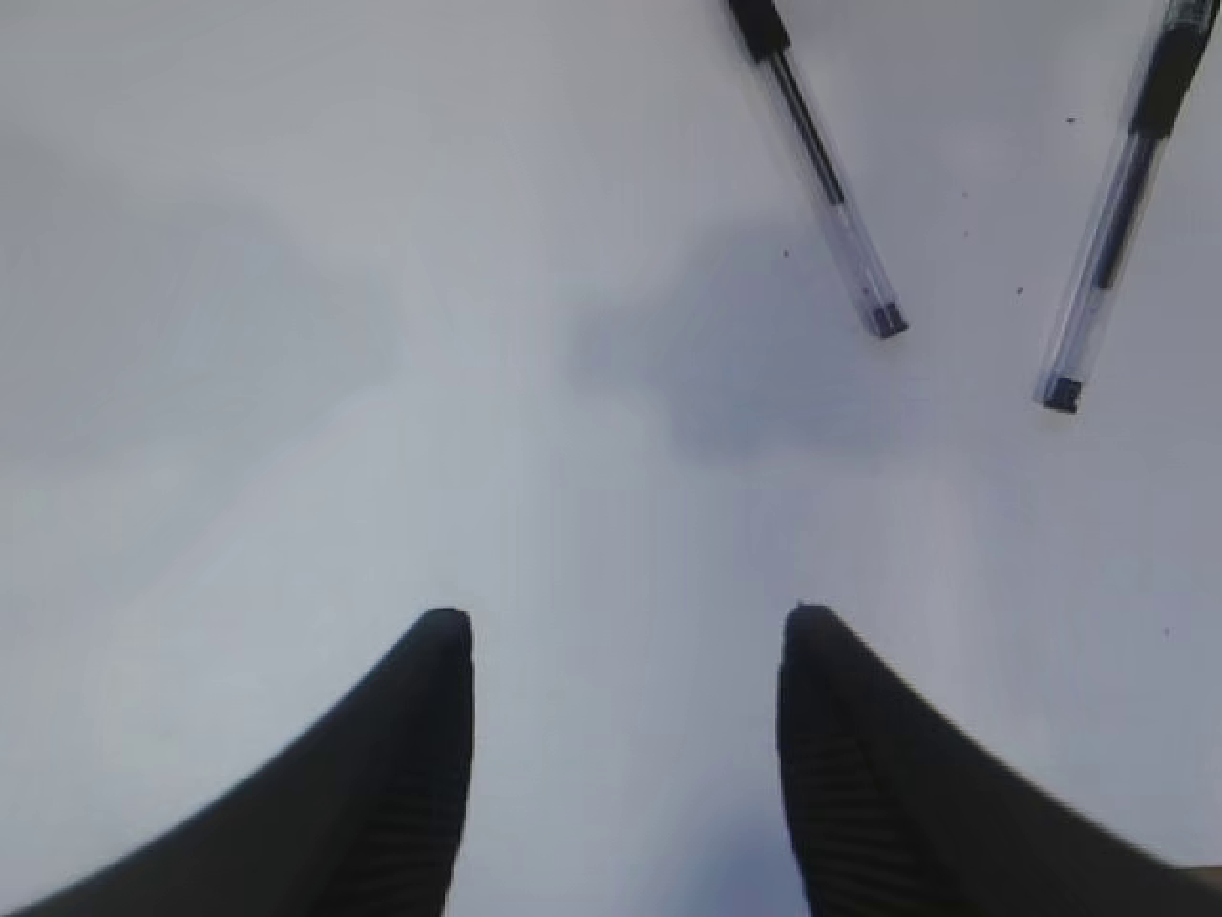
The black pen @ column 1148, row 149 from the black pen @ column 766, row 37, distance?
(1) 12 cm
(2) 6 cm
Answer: (1)
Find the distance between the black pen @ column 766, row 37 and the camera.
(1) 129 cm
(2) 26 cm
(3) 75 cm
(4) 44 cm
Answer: (2)
